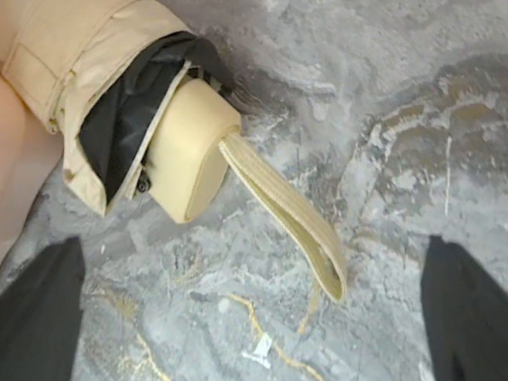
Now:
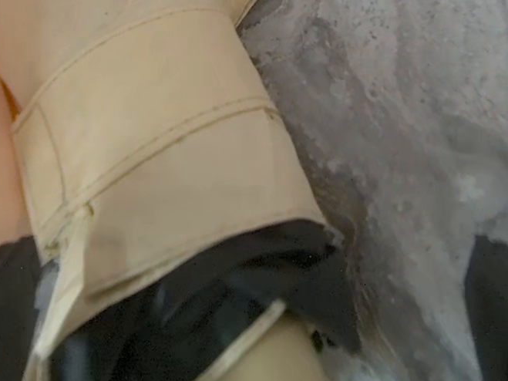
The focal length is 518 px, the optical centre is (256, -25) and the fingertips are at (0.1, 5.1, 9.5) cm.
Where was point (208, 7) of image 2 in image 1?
out of view
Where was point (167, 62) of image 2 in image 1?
out of view
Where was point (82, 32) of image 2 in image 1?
out of view
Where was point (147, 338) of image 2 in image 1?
[126, 107]
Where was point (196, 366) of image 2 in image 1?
[156, 104]
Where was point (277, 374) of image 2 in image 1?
[195, 89]
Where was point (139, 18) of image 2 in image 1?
out of view
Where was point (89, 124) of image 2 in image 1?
[57, 32]
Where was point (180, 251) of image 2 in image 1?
[127, 62]
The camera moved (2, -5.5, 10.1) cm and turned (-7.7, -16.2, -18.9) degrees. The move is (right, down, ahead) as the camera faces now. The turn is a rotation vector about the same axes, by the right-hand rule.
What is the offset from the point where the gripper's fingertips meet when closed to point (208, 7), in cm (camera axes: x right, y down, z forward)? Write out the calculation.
Match in image 1: out of view, so can't triangulate
Depth ≈ 13.3 cm
Right of the camera = (x − centre x) × depth / focal length = (208 − 256) × 13.3 / 518 = -1.2 cm
Down from the camera = (y − centre y) × depth / focal length = (7 − (-25)) × 13.3 / 518 = 0.8 cm
Offset = (right, down, depth) − fingertips = (-1.2, 0.8, 13.3) − (0.1, 5.1, 9.5) = (-1.3, -4.3, 3.8) cm
Is that point where the fingertips would close? no
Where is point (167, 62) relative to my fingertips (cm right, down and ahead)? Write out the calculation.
Match in image 1: out of view, so can't triangulate
Depth ≈ 12.3 cm
Right of the camera ≈ -2.1 cm
Down from the camera ≈ 1.9 cm
Offset = (right, down, depth) − fingertips = (-2.1, 1.9, 12.3) − (0.1, 5.1, 9.5) = (-2.2, -3.2, 2.8) cm
Is that point where the fingertips would close? no
